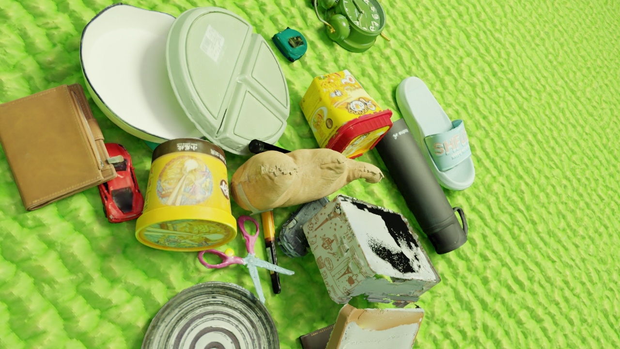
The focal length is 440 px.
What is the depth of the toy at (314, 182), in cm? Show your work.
Edge pixels: (233, 198), (379, 168)
Physical size across the line of sight ≈ 21.2 cm
Size in the image = √((379 − 233)² + (198 − 168)²) = 149 px
Distance from the camera = focal length × physical size / size in the image = 440 × 21.2 / 149 = 62.6 cm
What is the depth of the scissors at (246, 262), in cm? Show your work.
Edge pixels: (240, 215), (291, 274)
Physical size across the line of sight ≈ 10.8 cm
Size in the image = √((291 − 240)² + (274 − 215)²) = 78 px
Distance from the camera = focal length × physical size / size in the image = 440 × 10.8 / 78 = 60.9 cm
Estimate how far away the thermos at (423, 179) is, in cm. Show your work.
Edge pixels: (387, 133), (459, 247)
Physical size across the line of sight ≈ 24.2 cm
Size in the image = √((459 − 387)² + (247 − 133)²) = 135 px
Distance from the camera = focal length × physical size / size in the image = 440 × 24.2 / 135 = 78.9 cm
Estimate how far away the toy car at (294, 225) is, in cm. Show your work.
Edge pixels: (316, 200), (292, 257)
Physical size across the line of sight ≈ 9.5 cm
Size in the image = √((316 − 292)² + (257 − 200)²) = 62 px
Distance from the camera = focal length × physical size / size in the image = 440 × 9.5 / 62 = 67.4 cm
